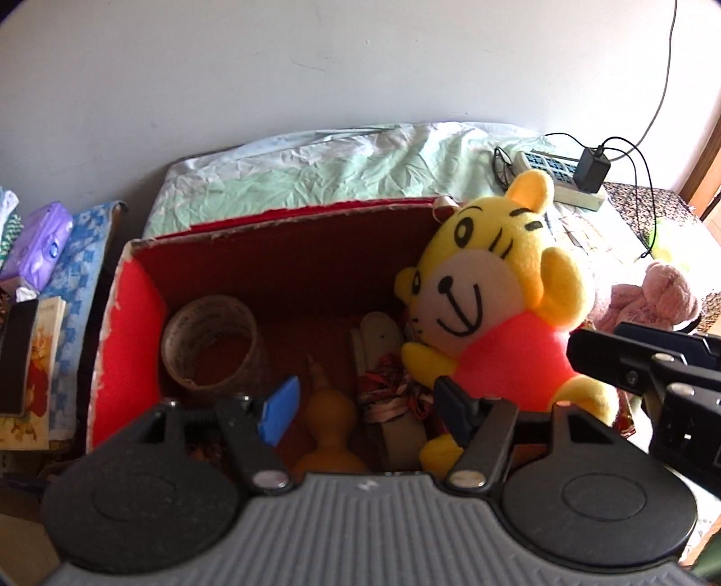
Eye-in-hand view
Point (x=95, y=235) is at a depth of 0.39 m.
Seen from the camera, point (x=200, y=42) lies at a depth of 0.36 m.
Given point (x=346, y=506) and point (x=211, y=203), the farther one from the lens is point (x=211, y=203).
